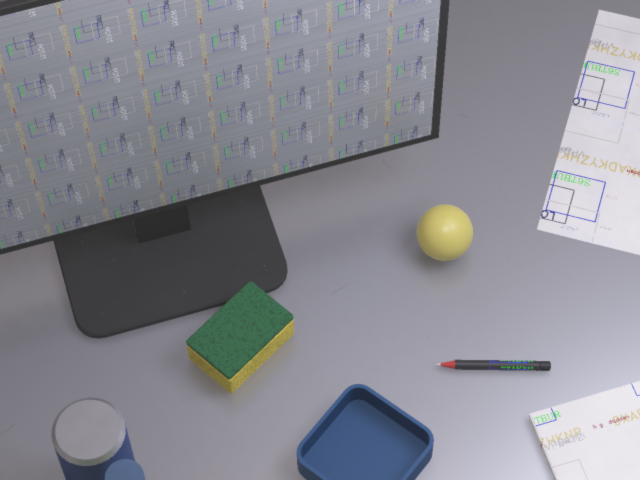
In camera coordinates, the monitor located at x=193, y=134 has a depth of 1.61 meters.
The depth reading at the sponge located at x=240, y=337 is 1.68 meters.
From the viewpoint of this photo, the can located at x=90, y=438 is 1.53 meters away.
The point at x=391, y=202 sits 1.80 meters from the camera.
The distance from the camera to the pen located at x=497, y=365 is 1.69 meters.
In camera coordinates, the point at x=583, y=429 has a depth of 1.65 meters.
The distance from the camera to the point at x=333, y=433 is 1.66 meters.
